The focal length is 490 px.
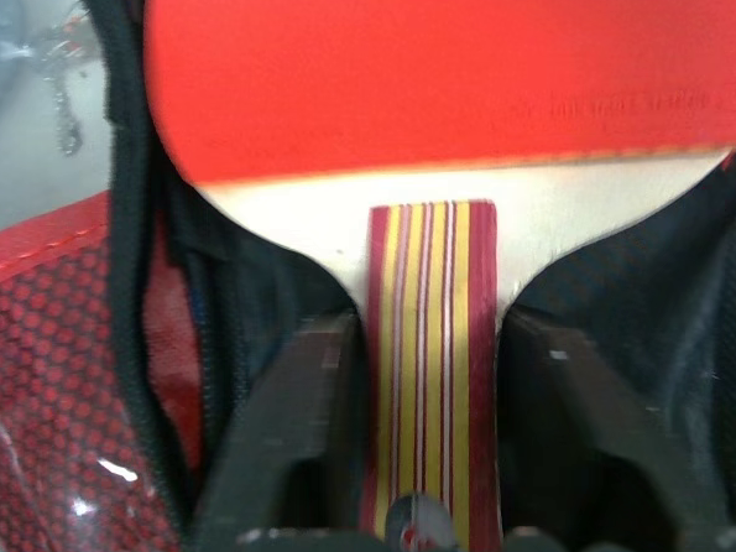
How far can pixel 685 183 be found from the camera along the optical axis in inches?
3.51

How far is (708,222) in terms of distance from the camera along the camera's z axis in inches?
4.08

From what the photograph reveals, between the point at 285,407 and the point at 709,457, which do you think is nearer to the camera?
the point at 285,407

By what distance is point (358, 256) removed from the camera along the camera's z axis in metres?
0.093

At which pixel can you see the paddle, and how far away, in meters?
[457, 71], 0.096 meters

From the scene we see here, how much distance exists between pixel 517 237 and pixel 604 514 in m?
0.046

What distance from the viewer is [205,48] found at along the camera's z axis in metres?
0.104

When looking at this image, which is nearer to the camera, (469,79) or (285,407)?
(285,407)

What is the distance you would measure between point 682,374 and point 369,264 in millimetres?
69

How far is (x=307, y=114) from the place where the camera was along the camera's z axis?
0.330 feet

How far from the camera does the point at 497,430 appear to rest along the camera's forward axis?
8.5 cm

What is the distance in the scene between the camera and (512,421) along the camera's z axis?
3.11 inches

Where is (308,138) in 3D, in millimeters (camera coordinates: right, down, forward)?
(-12, -29, 100)

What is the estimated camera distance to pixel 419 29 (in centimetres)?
9.8

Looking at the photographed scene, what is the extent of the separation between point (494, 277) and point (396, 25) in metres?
0.055

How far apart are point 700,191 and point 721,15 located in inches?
1.27

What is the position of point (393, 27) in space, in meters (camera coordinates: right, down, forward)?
(0.005, -0.051, 0.098)
